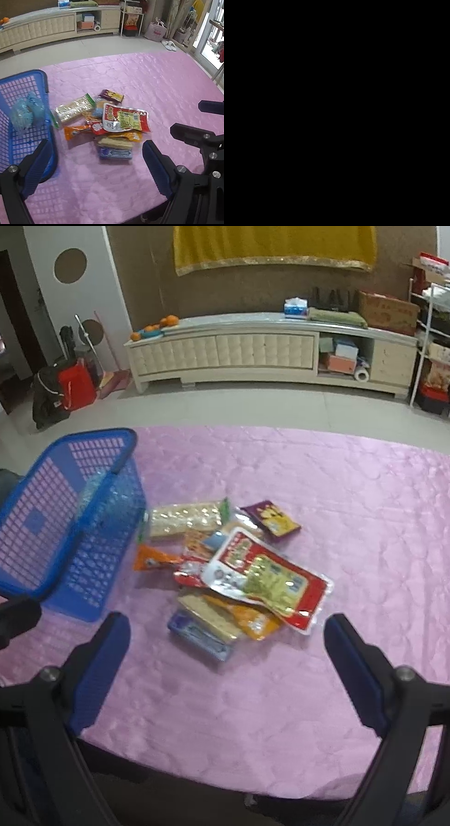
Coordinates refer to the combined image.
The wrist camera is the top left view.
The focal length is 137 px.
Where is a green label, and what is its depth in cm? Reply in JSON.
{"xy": [123, 119], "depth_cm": 36.3}
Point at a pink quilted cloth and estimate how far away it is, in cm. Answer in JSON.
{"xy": [138, 78], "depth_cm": 49.1}
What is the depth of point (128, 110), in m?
0.384
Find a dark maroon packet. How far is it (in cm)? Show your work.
Pixel: (111, 95)
Opposite edges: (100, 92), (122, 100)
Size in pixels = √((122 − 100)² + (100 − 92)²) = 23 px
True size ≈ 7.2 cm
Distance from the camera = focal length × true size ÷ size in pixels = 137 × 7.2 ÷ 23 = 42.9 cm
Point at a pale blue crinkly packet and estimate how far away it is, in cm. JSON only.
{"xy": [27, 112], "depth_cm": 32.2}
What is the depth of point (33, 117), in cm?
32.2
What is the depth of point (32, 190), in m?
0.067
